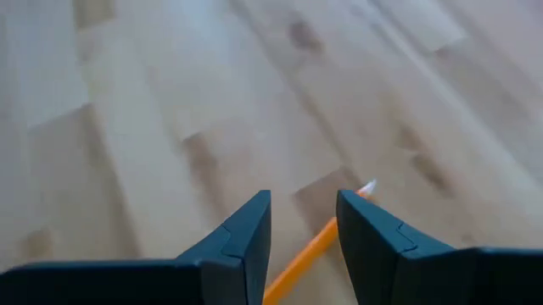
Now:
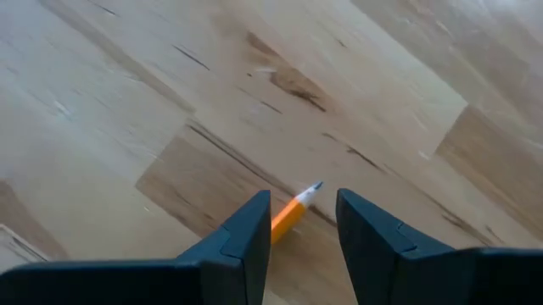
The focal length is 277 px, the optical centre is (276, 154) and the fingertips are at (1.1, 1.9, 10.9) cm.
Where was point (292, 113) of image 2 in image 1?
[423, 189]
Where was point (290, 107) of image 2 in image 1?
[422, 185]
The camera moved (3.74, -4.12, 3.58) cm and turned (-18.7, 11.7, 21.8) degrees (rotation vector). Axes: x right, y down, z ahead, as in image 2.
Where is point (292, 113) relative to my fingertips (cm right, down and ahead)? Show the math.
In image 1: (423, 189)
Lens distortion: small
Corrected for the turn = (423, 189) rotated by (18.7, -11.7, -21.8) degrees = (347, 55)
Shift in y = 55 - 113 = -58 px
Pixels from centre = 55 - 154 = -99 px
Depth = (focal length × move down - pixels from centre × move ahead) / shift = (277 × (-4.12) - (-99) × 3.58) / (-58) = (-1141.24 - (-354.42)) / (-58) = -786.82 / (-58) = 13.6 cm
Right of the camera = (x - centre x) × depth / focal length = (292 - 276) × 13.6 / 277 = 0.8 cm
Down from the camera = (y - centre y) × depth / focal length = (113 - 154) × 13.6 / 277 = -2.0 cm
From the fingertips = (right, down, depth) - fingertips = (0.8, -2.0, 13.6) - (1.1, 1.9, 10.9) = (-0.3, -3.9, 2.7) cm
If I closed now, would that point be between the fingertips? no
